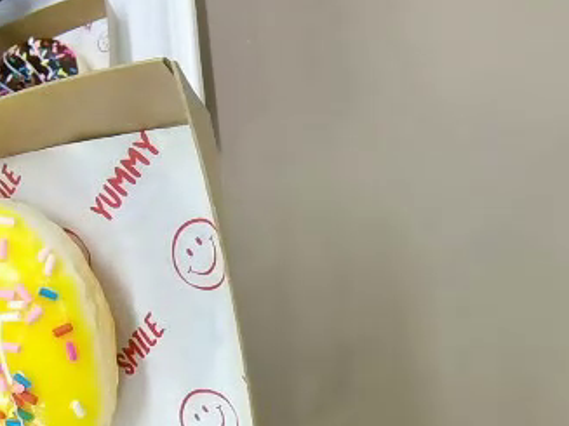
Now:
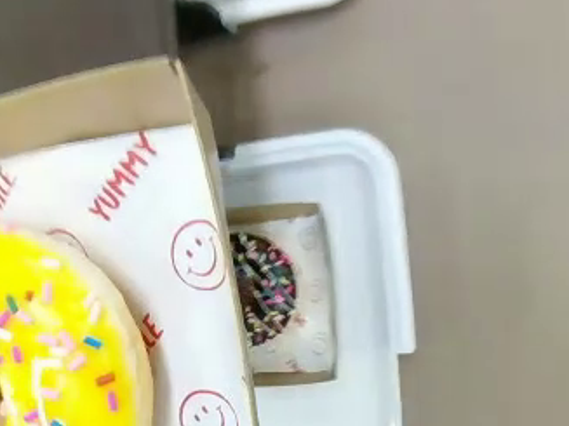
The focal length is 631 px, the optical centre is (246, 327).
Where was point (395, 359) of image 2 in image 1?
hidden
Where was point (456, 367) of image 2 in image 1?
[270, 165]
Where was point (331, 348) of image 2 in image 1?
hidden
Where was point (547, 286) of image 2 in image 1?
[377, 56]
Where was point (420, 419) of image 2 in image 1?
[230, 237]
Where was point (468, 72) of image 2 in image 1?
out of view
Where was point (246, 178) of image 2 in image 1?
out of view
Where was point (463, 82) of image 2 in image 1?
out of view
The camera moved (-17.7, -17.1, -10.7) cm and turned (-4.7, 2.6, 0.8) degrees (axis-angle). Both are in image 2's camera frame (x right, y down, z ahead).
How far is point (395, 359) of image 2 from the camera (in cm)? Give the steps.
In image 1: hidden, so can't triangulate
Depth by eye ≈ 49.0 cm
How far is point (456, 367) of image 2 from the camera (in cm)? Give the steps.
In image 1: (270, 165)
Lens distortion: too large to triangulate
Depth by eye ≈ 50.0 cm
